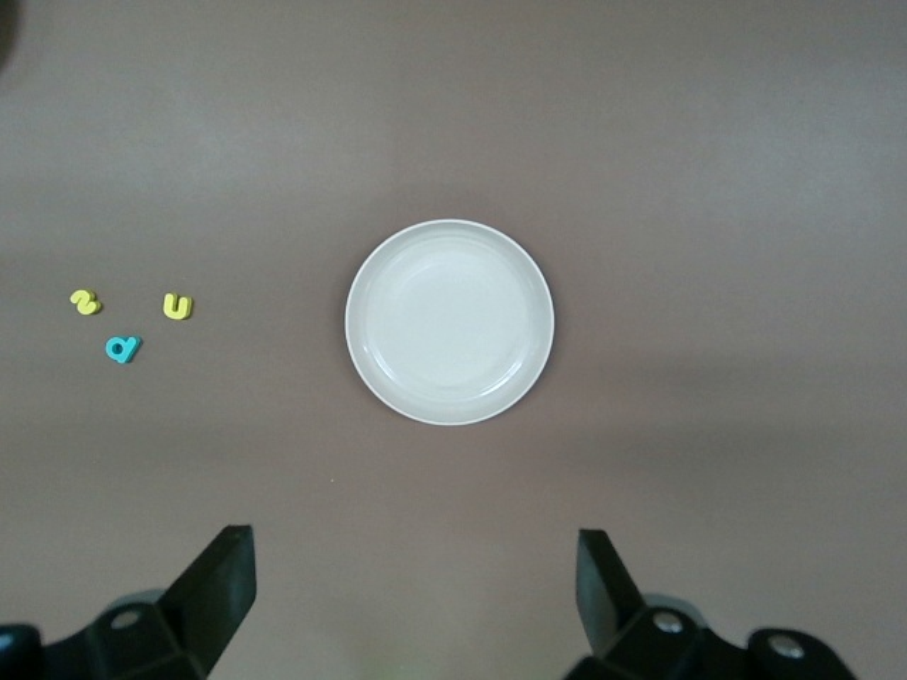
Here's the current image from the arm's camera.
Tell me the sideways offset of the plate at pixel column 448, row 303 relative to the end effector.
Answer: Right 0.6 cm.
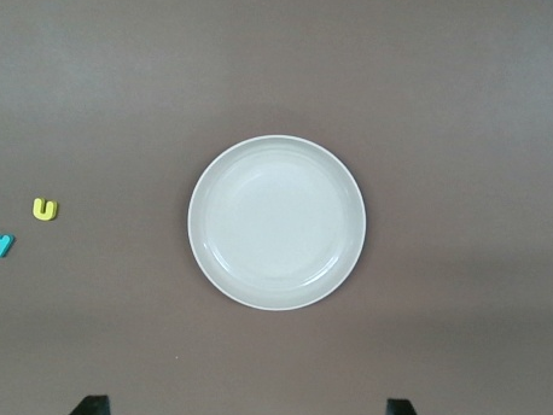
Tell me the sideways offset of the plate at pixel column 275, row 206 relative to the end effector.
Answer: Right 0.6 cm.
